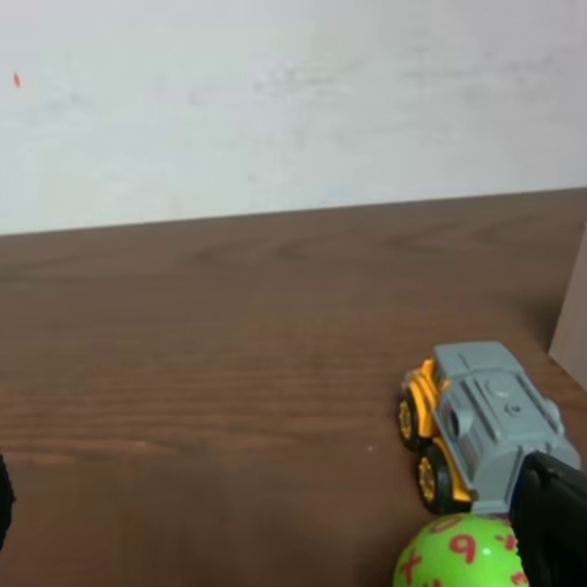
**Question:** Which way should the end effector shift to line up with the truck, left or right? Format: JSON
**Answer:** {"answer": "right"}

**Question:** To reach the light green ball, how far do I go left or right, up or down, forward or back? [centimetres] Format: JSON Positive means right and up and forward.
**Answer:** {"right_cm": 7.5, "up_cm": -9.3, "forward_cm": 5.6}

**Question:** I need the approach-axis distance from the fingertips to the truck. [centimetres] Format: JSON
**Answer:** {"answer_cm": 11.9}

